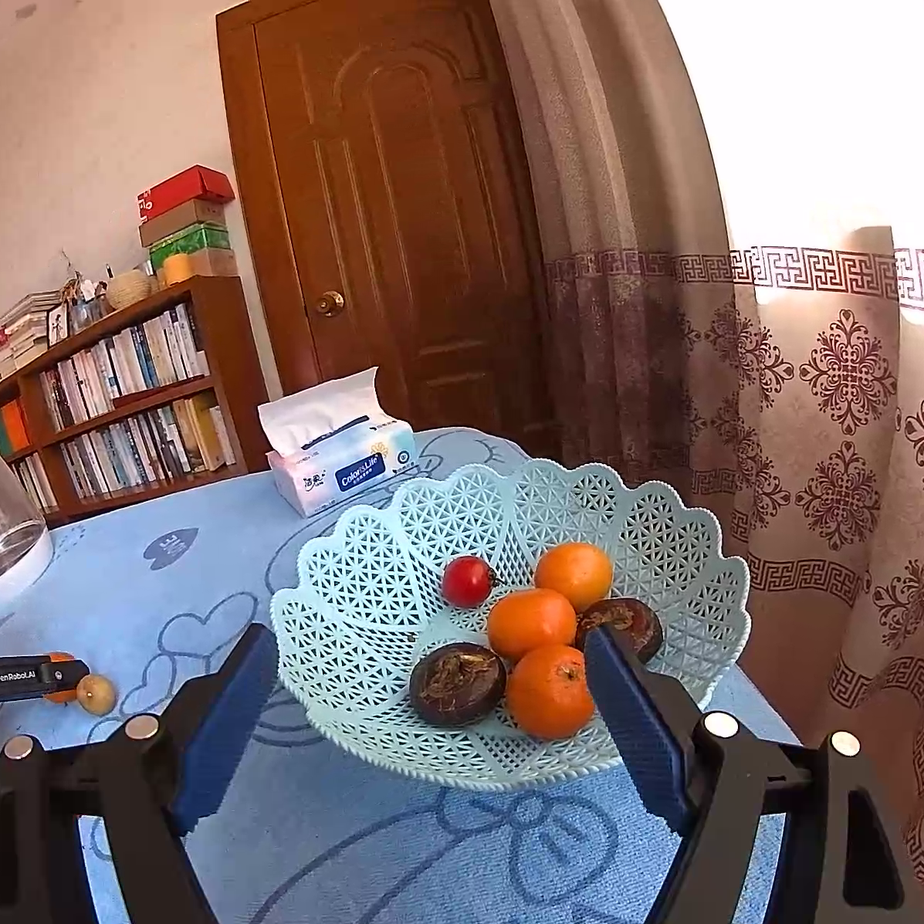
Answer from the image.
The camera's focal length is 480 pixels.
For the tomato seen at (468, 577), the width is 3 centimetres.
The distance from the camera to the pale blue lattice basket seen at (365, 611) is 25 centimetres.
